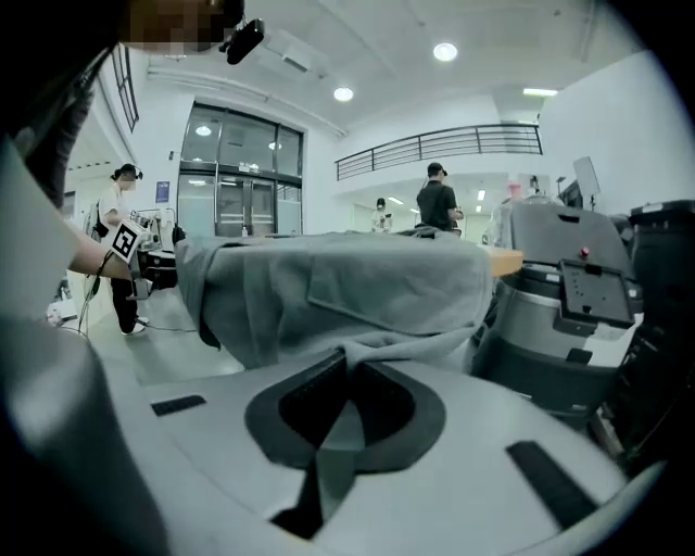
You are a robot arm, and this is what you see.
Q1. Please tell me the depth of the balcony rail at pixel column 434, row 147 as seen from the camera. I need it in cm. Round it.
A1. 333 cm.

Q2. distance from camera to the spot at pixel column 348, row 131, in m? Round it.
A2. 4.94 m.

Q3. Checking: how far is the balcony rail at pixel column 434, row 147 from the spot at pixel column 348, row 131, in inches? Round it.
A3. 133 in.

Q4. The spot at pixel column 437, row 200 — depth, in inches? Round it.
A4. 54 in.

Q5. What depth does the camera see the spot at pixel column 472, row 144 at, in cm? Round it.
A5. 273 cm.

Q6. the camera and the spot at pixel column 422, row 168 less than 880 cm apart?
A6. Yes.

